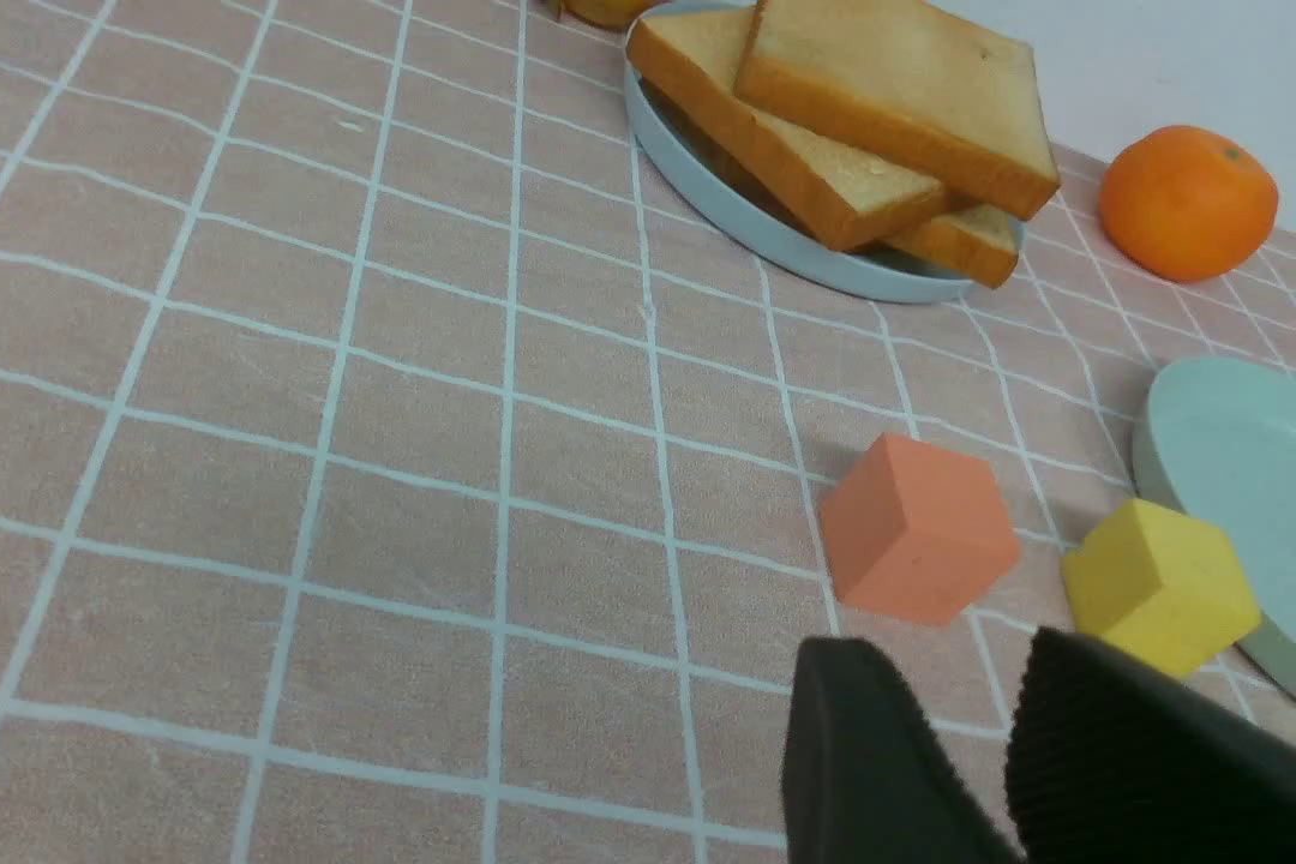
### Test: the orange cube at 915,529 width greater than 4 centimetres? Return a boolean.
true

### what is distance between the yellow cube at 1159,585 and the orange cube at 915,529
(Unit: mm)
86 millimetres

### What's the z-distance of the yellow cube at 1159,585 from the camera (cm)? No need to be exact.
31 centimetres

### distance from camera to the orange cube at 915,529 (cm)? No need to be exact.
28 centimetres

